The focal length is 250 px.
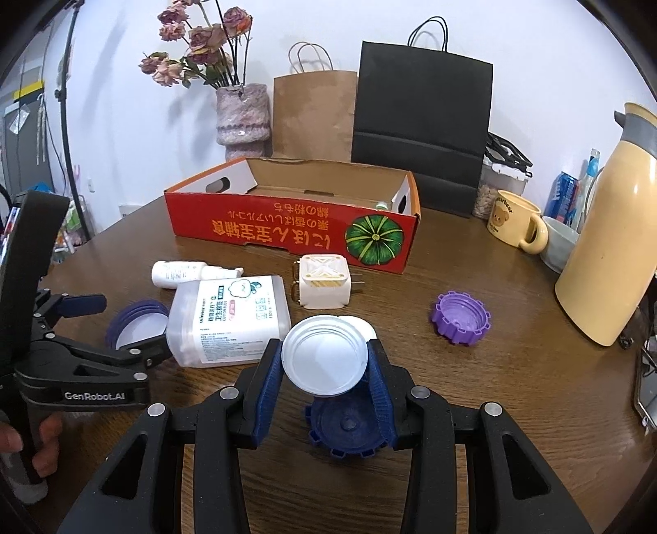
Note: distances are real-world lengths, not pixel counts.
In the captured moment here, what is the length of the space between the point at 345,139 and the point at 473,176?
0.267 m

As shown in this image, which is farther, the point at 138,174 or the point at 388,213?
the point at 138,174

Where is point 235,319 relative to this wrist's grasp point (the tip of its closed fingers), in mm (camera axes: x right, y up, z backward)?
(-57, 11, -19)

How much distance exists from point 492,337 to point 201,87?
2.888 feet

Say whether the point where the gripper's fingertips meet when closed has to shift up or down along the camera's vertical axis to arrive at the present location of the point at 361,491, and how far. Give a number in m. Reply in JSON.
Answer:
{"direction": "down", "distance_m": 0.082}

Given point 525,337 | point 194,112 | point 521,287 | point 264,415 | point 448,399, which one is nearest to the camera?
point 264,415

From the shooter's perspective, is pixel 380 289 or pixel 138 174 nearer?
pixel 380 289

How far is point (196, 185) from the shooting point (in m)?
0.337

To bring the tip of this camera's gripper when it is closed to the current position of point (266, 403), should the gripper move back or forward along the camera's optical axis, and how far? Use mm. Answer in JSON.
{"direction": "back", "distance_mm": 53}

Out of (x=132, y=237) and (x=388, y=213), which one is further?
(x=132, y=237)

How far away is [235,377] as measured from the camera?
0.526 ft

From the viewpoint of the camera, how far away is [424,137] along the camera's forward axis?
0.382 meters

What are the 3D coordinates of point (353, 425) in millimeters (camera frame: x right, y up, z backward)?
(17, -88, -133)

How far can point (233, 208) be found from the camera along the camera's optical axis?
267mm

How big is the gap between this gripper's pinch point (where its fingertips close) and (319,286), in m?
0.081

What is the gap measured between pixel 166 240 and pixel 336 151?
0.371 meters

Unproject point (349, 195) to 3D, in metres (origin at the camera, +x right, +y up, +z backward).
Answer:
(0.046, 0.155, -0.449)

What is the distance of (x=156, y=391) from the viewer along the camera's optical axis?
0.461 ft

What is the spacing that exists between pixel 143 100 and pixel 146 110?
1.92 inches

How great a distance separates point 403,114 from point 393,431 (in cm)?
47.7

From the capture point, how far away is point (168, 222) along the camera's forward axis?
14.46 inches

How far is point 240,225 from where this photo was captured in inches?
11.06

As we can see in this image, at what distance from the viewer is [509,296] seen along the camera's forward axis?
0.242 meters

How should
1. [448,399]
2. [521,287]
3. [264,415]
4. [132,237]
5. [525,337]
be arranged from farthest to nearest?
[132,237] > [521,287] > [525,337] > [448,399] > [264,415]

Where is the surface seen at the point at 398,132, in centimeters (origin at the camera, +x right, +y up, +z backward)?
(13.6, 26.8, -39.4)

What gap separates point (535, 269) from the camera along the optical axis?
0.969ft

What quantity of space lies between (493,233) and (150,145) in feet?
3.597
